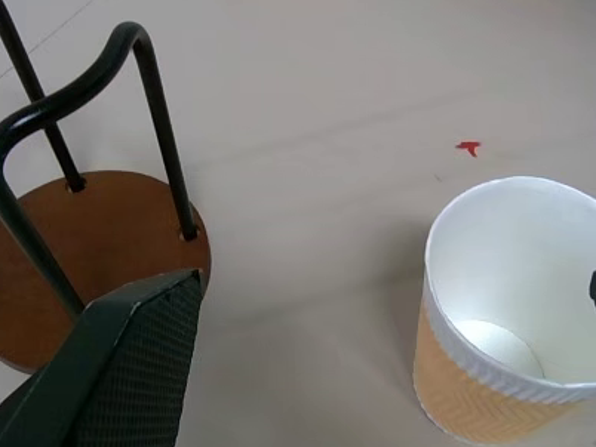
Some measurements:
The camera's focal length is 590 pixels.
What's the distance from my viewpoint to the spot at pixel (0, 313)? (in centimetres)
25.4 centimetres
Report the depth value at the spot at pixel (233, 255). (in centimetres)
28.1 centimetres
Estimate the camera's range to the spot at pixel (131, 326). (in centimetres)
7.4 centimetres
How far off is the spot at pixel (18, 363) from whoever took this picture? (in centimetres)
24.0 centimetres
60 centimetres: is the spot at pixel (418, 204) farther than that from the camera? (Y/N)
N
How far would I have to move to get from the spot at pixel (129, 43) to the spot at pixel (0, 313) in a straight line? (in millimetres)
147 millimetres
